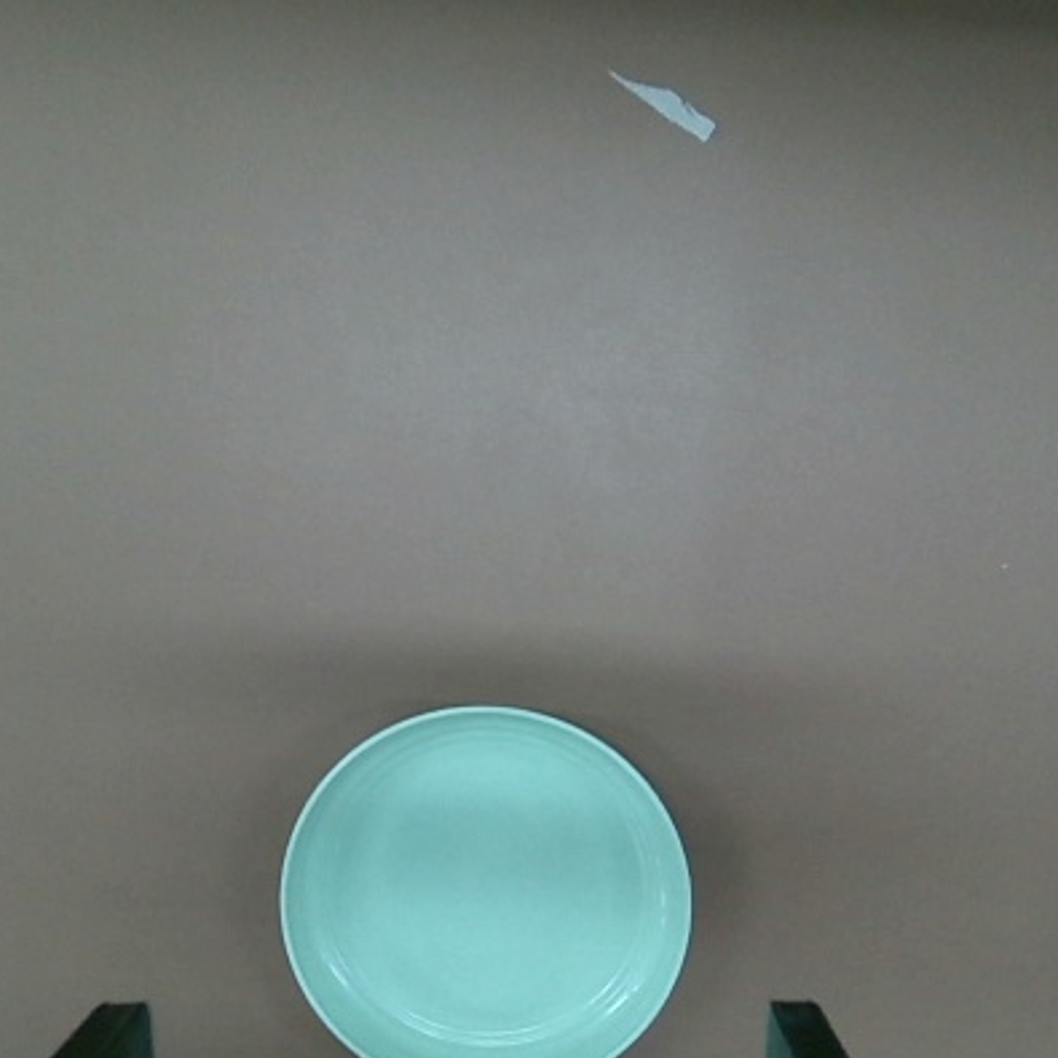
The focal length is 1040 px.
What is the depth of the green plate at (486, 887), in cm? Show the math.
True size ≈ 19.7 cm
Edges: (282, 902), (689, 902)
Size in pixels = 689 - 282 = 407 px
Distance = focal length × true size / size in pixels = 1040 × 19.7 / 407 = 50.3 cm
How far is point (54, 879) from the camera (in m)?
0.526
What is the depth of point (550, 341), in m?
0.490
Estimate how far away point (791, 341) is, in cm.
48.8
